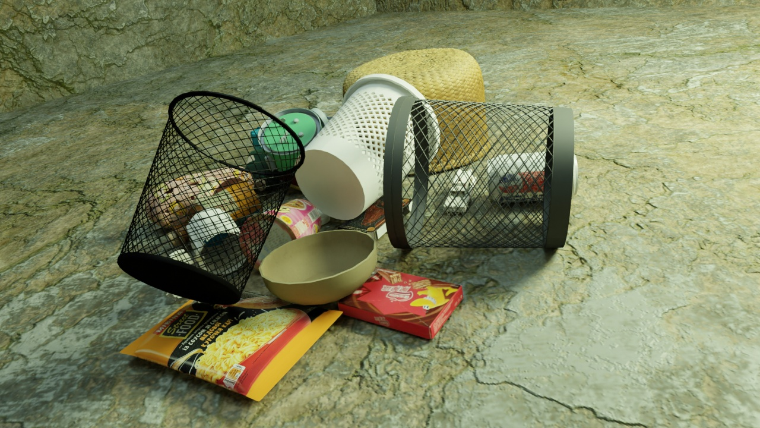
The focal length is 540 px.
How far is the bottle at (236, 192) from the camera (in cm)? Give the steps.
Edge pixels: (186, 231), (260, 201)
Real size ≈ 13.5 cm
Size in the image = sqrt((260 - 186)^2 + (231 - 201)^2) = 80 px
Depth = focal length * real size / size in the image = 540 * 13.5 / 80 = 91.1 cm
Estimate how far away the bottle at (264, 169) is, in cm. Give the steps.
Edge pixels: (253, 148), (273, 188)
Real size ≈ 9.1 cm
Size in the image = sqrt((273 - 253)^2 + (188 - 148)^2) = 45 px
Depth = focal length * real size / size in the image = 540 * 9.1 / 45 = 109.2 cm
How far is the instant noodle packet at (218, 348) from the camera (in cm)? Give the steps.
Edge pixels: (122, 352), (341, 312)
Real size ≈ 27.1 cm
Size in the image = sqrt((341 - 122)^2 + (352 - 312)^2) = 223 px
Depth = focal length * real size / size in the image = 540 * 27.1 / 223 = 65.6 cm
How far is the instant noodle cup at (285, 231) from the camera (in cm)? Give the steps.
Edge pixels: (255, 263), (328, 218)
Real size ≈ 13.2 cm
Size in the image = sqrt((328 - 255)^2 + (263 - 218)^2) = 86 px
Depth = focal length * real size / size in the image = 540 * 13.2 / 86 = 82.9 cm
